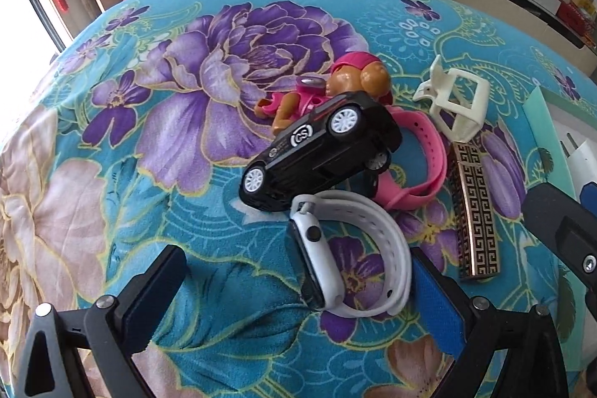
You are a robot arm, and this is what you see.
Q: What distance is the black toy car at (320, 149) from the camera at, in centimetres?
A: 9.5
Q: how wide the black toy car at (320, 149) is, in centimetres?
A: 3.2
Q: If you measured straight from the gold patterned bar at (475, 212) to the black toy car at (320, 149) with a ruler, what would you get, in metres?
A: 0.092
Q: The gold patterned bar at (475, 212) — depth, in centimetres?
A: 10.9
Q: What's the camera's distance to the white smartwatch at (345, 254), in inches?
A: 4.5
